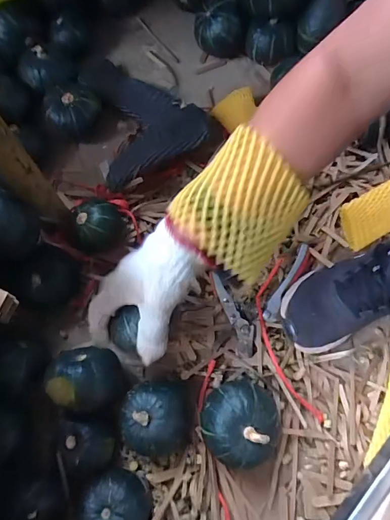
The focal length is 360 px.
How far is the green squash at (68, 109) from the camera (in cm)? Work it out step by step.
Edge pixels: (42, 110), (101, 110)
Real size ≈ 9.3 cm
Size in pixels = 101 - 42 = 59 px
Depth = focal length · real size / size in pixels = 360 · 9.3 / 59 = 56.7 cm
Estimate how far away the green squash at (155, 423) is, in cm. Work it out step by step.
Edge pixels: (155, 380), (155, 457)
Real size ≈ 9.1 cm
Size in pixels = 457 - 380 = 77 px
Depth = focal length · real size / size in pixels = 360 · 9.1 / 77 = 42.5 cm
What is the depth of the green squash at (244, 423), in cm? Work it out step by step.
Edge pixels: (242, 377), (242, 469)
Real size ≈ 10.6 cm
Size in pixels = 469 - 377 = 92 px
Depth = focal length · real size / size in pixels = 360 · 10.6 / 92 = 41.5 cm
